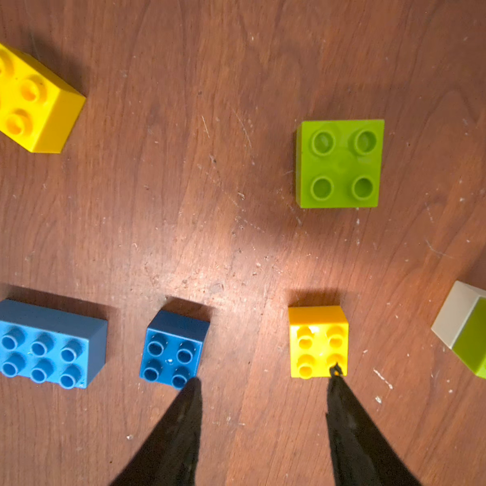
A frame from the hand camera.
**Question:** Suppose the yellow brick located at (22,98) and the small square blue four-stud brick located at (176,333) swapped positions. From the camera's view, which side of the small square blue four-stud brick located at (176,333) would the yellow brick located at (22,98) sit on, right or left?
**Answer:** Right

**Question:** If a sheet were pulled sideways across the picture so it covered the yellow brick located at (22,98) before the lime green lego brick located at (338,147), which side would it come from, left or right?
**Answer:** Left

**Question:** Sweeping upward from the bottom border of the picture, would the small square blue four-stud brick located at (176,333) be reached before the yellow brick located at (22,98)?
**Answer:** Yes

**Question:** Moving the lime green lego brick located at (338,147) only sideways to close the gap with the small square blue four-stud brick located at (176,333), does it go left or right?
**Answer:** Left

